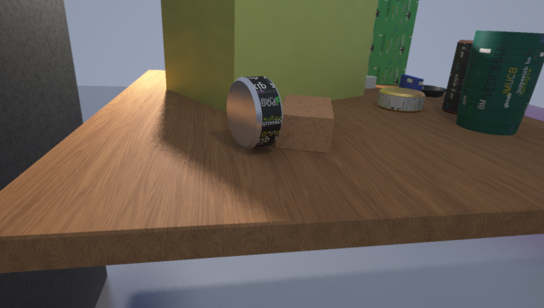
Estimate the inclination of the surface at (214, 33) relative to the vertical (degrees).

approx. 0 deg

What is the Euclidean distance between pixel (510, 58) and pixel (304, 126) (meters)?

approx. 0.33 m

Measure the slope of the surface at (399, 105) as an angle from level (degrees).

approx. 90 deg

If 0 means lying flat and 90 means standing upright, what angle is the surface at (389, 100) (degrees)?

approx. 90 deg

